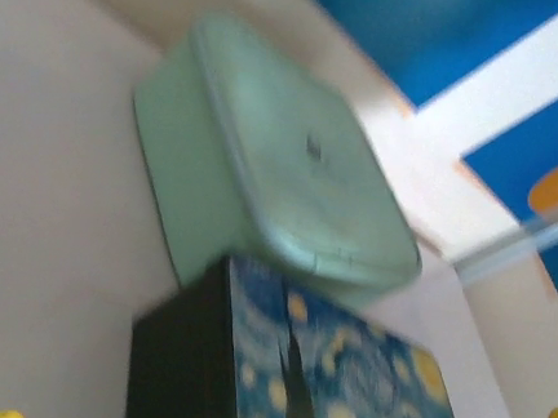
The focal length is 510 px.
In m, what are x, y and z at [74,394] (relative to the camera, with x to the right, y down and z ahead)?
(-0.107, 0.097, 0.257)

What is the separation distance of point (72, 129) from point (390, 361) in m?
0.28

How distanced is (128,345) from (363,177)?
11.26 inches

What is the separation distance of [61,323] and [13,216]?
6.8cm

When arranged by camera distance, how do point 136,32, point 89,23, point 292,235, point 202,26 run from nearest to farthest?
point 292,235
point 202,26
point 89,23
point 136,32

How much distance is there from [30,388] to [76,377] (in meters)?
0.03

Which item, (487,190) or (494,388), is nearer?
(494,388)

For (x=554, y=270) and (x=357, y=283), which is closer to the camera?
(x=357, y=283)

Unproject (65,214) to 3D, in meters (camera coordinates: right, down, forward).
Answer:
(-0.133, 0.004, 0.316)

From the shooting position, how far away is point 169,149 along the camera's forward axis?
0.38 meters

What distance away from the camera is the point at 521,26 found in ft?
1.95

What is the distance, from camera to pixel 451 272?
88.4 centimetres

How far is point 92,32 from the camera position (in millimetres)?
445

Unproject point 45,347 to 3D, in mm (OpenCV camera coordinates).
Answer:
(-122, 73, 259)

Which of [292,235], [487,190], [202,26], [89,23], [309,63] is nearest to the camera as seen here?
[292,235]

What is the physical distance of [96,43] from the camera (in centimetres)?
44.0

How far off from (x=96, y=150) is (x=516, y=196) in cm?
71.0

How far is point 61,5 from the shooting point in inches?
17.05

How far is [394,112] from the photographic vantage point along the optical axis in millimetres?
669

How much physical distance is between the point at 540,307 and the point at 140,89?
2.493ft

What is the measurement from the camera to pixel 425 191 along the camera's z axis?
80.3 centimetres

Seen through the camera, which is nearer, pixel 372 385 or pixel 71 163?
pixel 372 385

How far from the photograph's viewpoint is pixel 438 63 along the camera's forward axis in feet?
2.03
